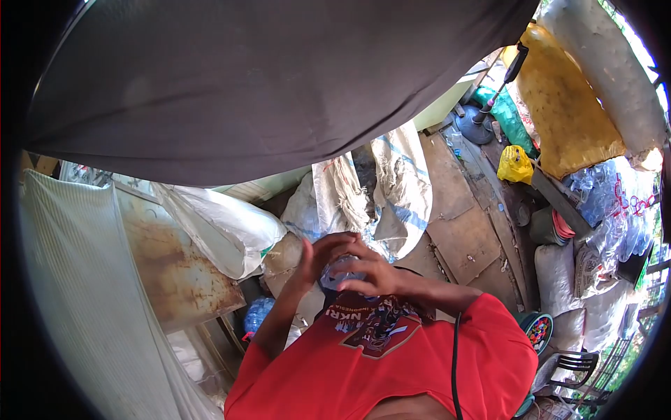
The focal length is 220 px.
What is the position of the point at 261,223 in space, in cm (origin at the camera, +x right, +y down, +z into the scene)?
(-44.0, 13.8, 100.1)

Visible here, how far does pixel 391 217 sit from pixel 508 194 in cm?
114.4

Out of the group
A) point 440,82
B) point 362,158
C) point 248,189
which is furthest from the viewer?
point 362,158

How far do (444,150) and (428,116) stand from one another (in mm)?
301

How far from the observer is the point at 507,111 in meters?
1.385

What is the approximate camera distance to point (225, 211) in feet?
2.715

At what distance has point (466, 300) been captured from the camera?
13.96 inches

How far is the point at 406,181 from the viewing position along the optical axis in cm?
101.9

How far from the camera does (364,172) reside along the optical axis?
4.387 ft

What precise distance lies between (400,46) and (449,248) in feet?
4.273

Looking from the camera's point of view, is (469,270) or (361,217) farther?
(469,270)

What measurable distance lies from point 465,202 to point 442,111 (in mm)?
695

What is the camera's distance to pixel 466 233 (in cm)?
138.7

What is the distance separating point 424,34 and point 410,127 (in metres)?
0.423

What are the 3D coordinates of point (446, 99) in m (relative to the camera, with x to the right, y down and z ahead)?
(0.651, -0.649, 1.236)

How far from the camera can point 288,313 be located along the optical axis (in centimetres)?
34.5

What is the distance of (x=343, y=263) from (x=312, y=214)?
0.989 meters

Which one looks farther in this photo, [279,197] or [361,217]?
[279,197]

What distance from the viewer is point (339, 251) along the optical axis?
34.9cm

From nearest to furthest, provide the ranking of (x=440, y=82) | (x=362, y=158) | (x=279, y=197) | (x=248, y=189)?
(x=440, y=82)
(x=248, y=189)
(x=362, y=158)
(x=279, y=197)

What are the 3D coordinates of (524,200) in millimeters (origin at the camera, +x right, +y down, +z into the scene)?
(1550, 43, 1442)

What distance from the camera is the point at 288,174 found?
51.96 inches

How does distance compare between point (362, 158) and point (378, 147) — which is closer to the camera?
point (378, 147)
